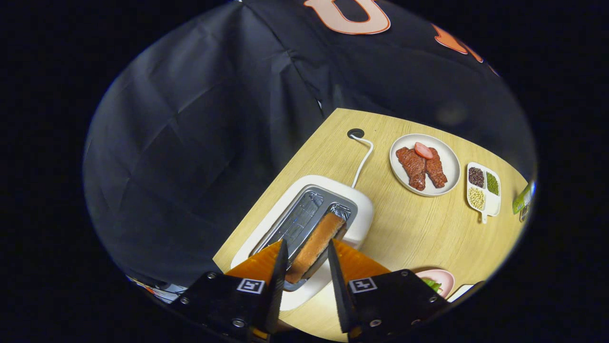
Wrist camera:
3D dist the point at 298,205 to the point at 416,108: 0.64 metres
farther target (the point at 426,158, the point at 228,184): the point at 228,184
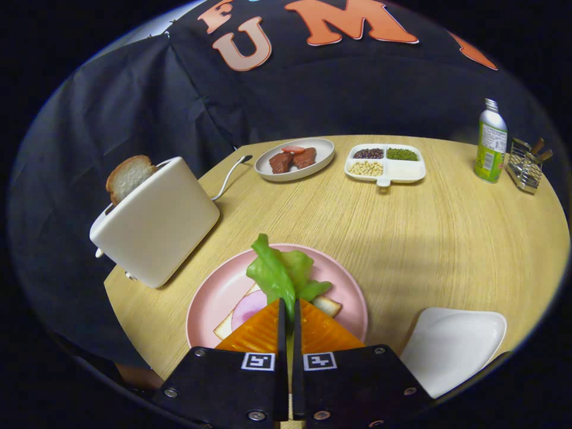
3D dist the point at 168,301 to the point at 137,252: 0.11 metres
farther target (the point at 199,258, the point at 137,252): the point at 199,258
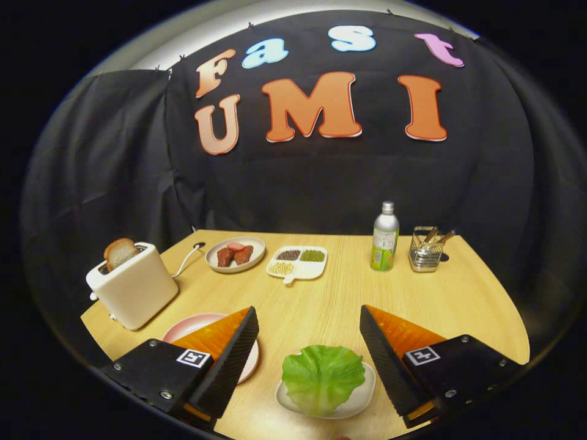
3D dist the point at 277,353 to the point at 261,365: 0.04 metres
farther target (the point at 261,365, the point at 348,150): the point at 348,150
